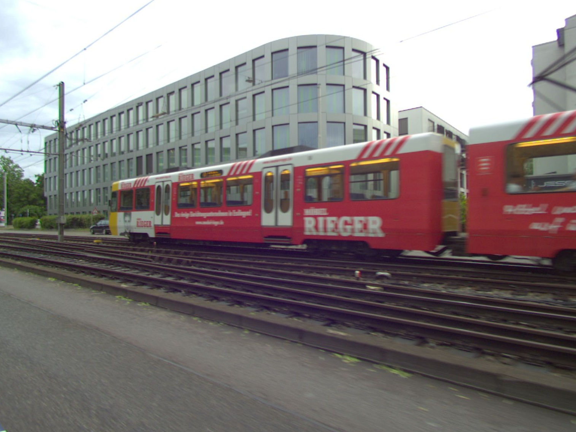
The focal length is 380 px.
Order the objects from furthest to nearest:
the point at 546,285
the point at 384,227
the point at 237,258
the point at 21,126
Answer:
the point at 21,126, the point at 237,258, the point at 384,227, the point at 546,285

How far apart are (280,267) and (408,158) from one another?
214 inches

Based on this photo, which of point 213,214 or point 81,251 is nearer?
point 213,214

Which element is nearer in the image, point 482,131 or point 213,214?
point 482,131

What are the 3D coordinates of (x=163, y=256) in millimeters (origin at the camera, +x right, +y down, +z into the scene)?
(-4216, 1342, 12639)

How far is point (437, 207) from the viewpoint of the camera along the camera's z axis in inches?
378

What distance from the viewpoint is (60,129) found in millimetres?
25114

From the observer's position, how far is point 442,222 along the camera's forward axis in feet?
31.2

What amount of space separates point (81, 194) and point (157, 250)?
5572 centimetres

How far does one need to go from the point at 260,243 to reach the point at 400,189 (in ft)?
16.9

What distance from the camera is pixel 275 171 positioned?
13.1m

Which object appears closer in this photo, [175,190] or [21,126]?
[175,190]

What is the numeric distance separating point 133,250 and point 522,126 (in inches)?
592

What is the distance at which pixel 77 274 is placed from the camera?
9.68 meters

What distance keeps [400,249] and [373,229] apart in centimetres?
89

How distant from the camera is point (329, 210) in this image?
11618mm

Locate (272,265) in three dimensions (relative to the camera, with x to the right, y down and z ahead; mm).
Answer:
(-450, 1351, 10574)

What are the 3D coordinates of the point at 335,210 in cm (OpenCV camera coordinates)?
(142, -15, 1146)

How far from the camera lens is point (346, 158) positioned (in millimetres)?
11265

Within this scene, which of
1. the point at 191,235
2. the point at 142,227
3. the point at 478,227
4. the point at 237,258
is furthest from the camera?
the point at 142,227

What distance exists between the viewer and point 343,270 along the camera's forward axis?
374 inches

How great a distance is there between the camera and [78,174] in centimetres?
6482

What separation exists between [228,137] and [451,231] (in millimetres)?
34552
